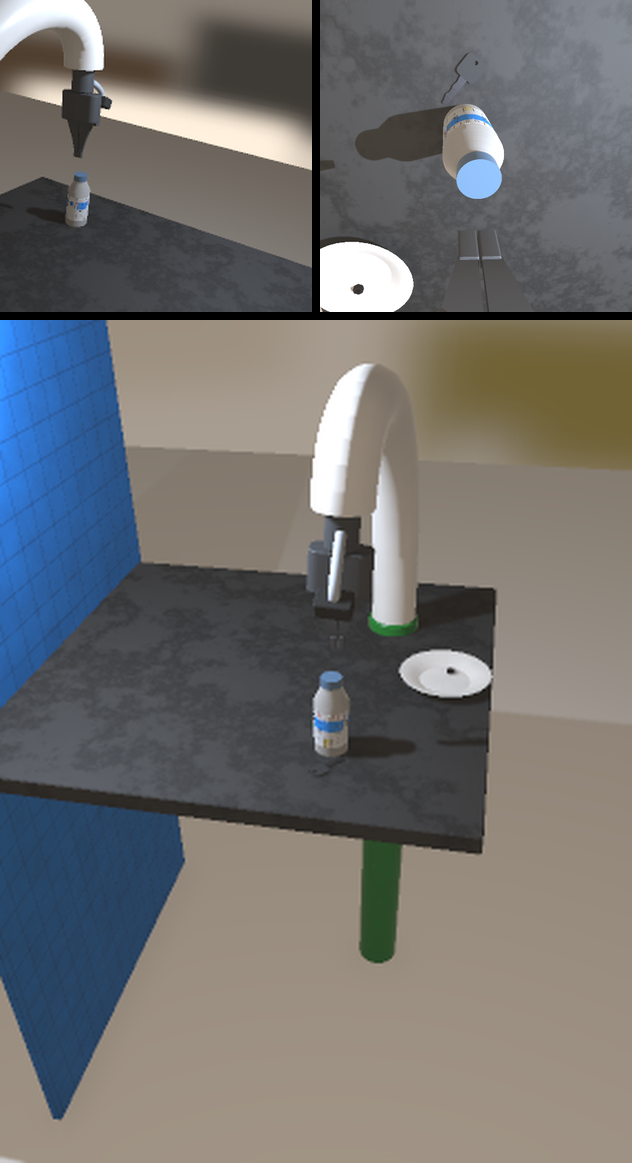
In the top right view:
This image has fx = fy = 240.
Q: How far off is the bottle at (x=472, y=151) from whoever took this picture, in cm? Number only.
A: 16.9
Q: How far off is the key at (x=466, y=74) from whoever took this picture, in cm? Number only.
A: 24.5
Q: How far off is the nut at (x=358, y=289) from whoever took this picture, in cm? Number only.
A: 34.7
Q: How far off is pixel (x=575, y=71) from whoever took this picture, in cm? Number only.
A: 26.0
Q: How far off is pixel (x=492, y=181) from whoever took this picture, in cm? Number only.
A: 16.3
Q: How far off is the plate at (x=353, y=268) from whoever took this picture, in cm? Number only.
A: 33.1
